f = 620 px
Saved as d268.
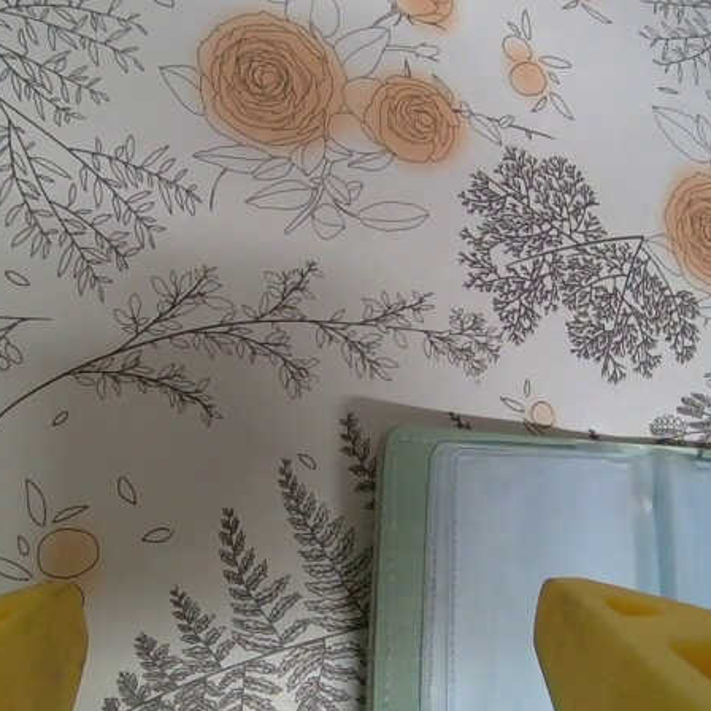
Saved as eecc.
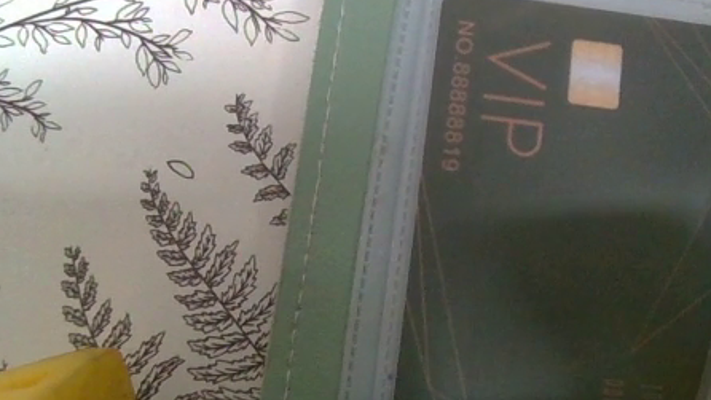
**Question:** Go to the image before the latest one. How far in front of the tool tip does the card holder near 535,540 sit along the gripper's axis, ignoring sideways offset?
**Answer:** 5.4 centimetres from the fingertips.

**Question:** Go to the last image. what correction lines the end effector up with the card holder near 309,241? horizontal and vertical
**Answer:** Roughly 2.0 centimetres left and 1.6 centimetres up.

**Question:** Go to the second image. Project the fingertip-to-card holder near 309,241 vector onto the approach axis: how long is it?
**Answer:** 1.1 centimetres more.

